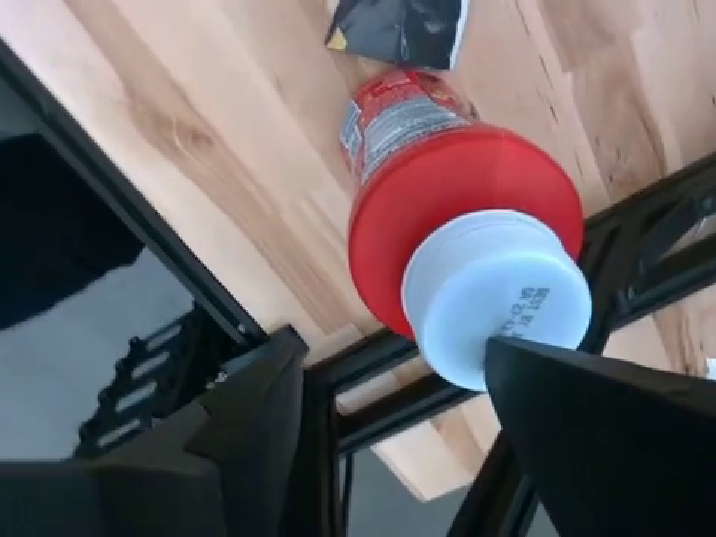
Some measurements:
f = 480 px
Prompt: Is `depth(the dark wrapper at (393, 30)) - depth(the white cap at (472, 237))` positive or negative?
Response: Positive.

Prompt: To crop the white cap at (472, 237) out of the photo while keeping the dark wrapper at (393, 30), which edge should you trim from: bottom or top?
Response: Bottom.

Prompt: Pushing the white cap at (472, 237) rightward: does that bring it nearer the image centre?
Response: No.

